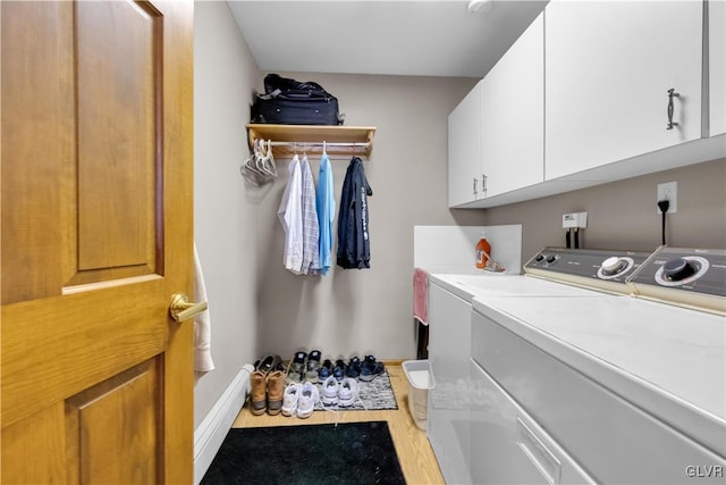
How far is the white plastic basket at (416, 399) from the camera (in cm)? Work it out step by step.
Opposite edges: (413, 359), (425, 430)
Physical size parallel to the image plane ≈ 41.1 cm
Apparent size = √((425 − 413)² + (430 − 359)²) = 72 px
Focal length ≈ 280 px
Distance = focal length × physical size ÷ apparent size = 280 × 41.1 ÷ 72 = 159.8 cm
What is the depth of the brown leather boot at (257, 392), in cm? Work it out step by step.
Opposite edges: (258, 370), (257, 415)
Physical size parallel to the image plane ≈ 28.0 cm
Apparent size = √((258 − 257)² + (415 − 370)²) = 45 px
Distance = focal length × physical size ÷ apparent size = 280 × 28.0 ÷ 45 = 174.2 cm
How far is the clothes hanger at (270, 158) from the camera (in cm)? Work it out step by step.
Opposite edges: (267, 141), (274, 178)
Physical size parallel to the image plane ≈ 27.4 cm
Apparent size = √((274 − 267)² + (178 − 141)²) = 38 px
Distance = focal length × physical size ÷ apparent size = 280 × 27.4 ÷ 38 = 201.9 cm
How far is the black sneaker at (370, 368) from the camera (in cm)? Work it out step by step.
Opposite edges: (370, 354), (370, 381)
Physical size parallel to the image plane ≈ 21.1 cm
Apparent size = 381 − 354 = 27 px
Distance = focal length × physical size ÷ apparent size = 280 × 21.1 ÷ 27 = 218.8 cm
